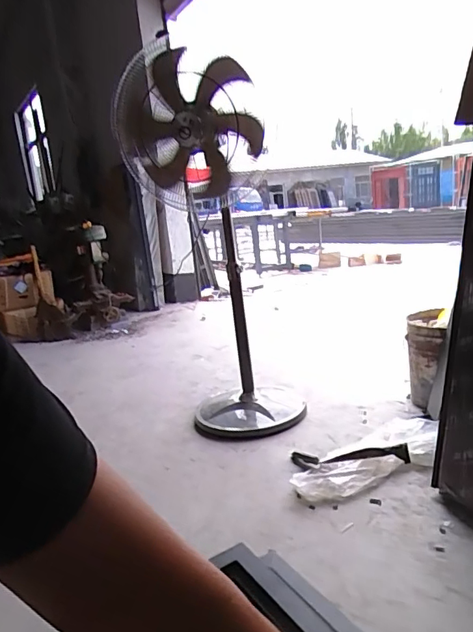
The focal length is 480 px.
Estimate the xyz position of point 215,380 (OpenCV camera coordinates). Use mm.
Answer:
(-103, 320, 2387)

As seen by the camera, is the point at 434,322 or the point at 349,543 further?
the point at 434,322

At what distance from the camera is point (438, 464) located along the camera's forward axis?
1.273m

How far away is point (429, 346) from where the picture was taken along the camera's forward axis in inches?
67.70

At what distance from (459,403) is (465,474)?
0.175 metres

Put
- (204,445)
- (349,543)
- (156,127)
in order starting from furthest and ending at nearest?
(204,445)
(156,127)
(349,543)

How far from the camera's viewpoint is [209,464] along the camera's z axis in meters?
1.576

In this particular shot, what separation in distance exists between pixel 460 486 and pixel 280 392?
3.245 feet

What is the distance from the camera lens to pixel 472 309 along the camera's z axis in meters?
1.192

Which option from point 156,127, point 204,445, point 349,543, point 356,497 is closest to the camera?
point 349,543

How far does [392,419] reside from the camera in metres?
1.645

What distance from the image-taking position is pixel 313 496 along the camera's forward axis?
1.329m

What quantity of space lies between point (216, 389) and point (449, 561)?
1311mm

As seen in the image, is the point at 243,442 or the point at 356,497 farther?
the point at 243,442

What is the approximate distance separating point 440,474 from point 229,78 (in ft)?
4.313

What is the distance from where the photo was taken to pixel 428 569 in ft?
3.420

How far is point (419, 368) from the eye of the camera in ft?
5.738

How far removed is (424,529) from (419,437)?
1.146ft

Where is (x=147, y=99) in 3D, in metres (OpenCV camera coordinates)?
(-0.296, -0.719, 1.605)

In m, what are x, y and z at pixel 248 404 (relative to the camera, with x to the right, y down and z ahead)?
(0.045, 0.343, 1.876)

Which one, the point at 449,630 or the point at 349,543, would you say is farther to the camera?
the point at 349,543

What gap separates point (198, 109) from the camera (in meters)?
1.692

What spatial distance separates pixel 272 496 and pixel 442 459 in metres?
0.479
